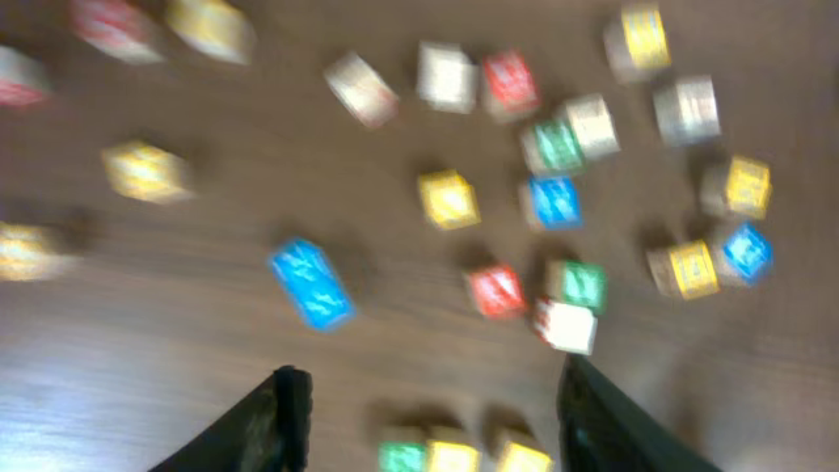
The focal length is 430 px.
**Say whether the arm needs to shift left or right to align with the wooden block near (150,177). Return JSON.**
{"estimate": "left"}

**Is the yellow-faced block near (695,273) sitting left or right of the fingertips? Return JSON.**
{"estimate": "right"}

**If the end effector travels 28 cm straight along where it's pointed, does it stop short of the yellow-faced block near (695,273)? Return JSON.**
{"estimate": false}

**How much reach is still needed along the approach axis to get level with the wooden block near (150,177), in cm? No need to be exact. Return JSON.**
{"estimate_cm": 23}

